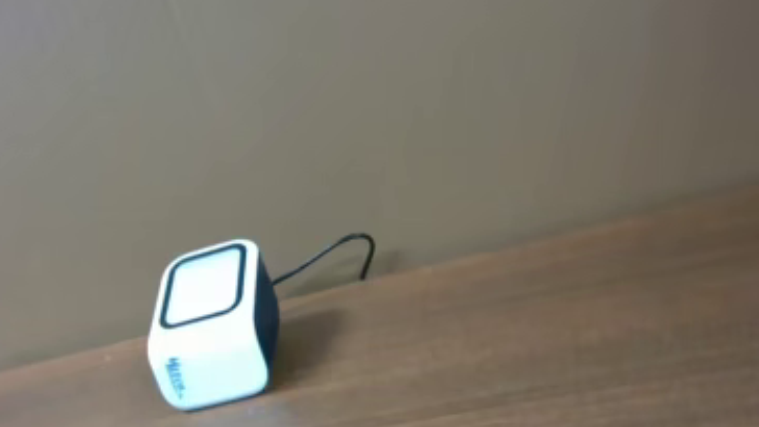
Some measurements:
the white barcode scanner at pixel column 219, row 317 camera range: 510 mm
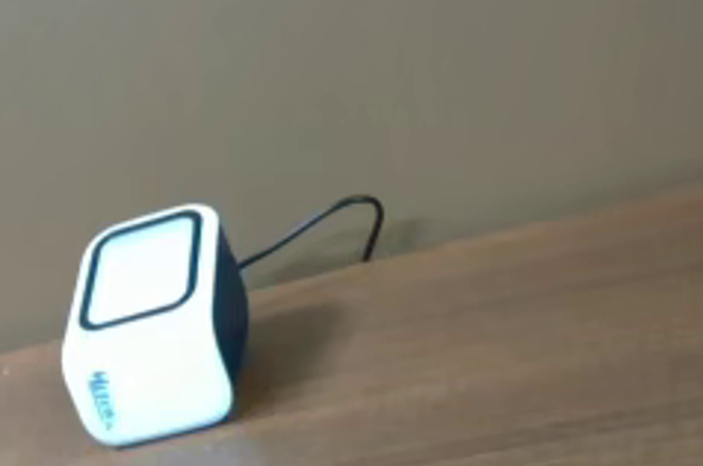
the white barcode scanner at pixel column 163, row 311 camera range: 512 mm
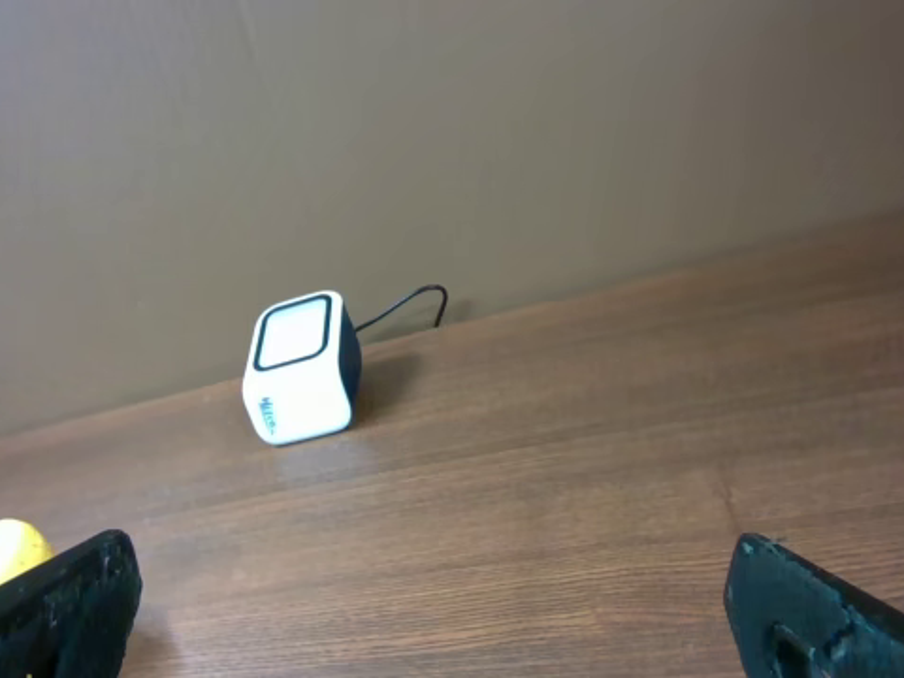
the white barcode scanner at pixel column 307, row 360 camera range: 510 mm
